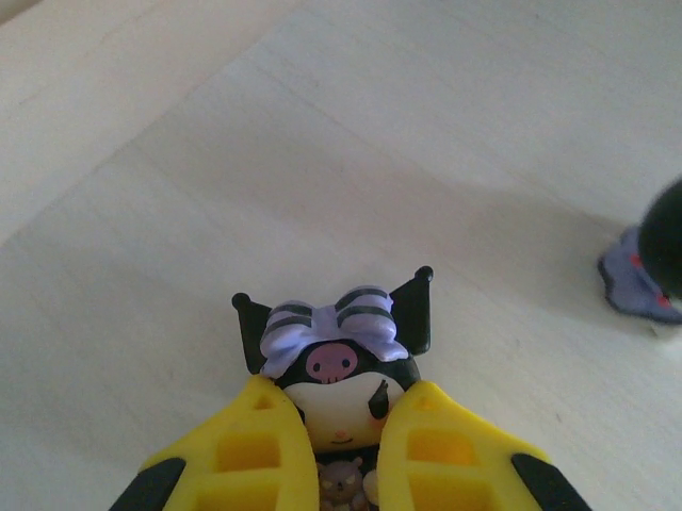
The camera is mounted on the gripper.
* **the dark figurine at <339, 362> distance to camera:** 8.9 centimeters
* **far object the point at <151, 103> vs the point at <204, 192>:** The point at <151, 103>
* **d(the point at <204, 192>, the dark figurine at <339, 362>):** 8.3 centimeters
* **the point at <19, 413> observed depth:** 11.8 centimeters
